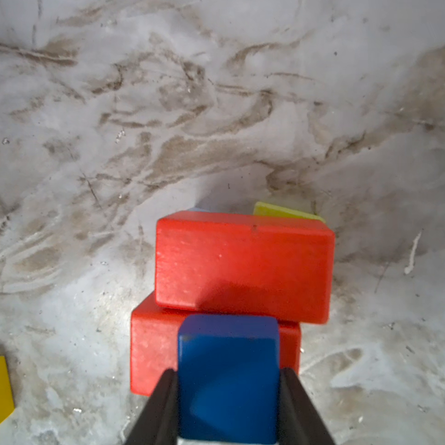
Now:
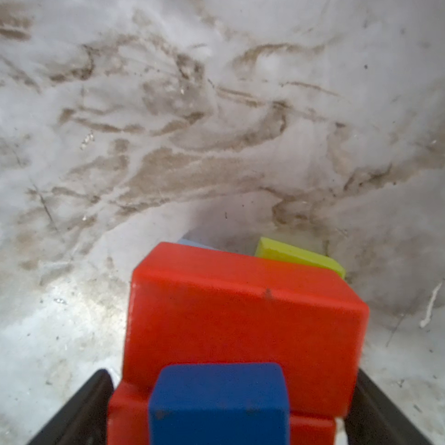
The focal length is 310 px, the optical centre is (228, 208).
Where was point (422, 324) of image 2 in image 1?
[406, 271]
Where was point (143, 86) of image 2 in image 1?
[159, 89]
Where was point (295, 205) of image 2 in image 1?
[285, 173]
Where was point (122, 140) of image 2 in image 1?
[146, 133]
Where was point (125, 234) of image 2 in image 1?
[151, 207]
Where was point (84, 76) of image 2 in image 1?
[116, 87]
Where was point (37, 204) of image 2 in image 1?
[86, 188]
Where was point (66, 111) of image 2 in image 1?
[104, 115]
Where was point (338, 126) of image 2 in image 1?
[316, 104]
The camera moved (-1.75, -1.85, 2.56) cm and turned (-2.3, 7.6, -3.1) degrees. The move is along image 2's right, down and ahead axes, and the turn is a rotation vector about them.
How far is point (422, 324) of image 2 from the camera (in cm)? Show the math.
Same point in image 1: (406, 271)
Lens distortion: small, but non-square pixels can throw off triangulation
Depth by eye ≈ 12.2 cm
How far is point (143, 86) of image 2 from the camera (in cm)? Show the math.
Same point in image 1: (159, 89)
Lens distortion: small, but non-square pixels can throw off triangulation
Depth by eye ≈ 11.4 cm
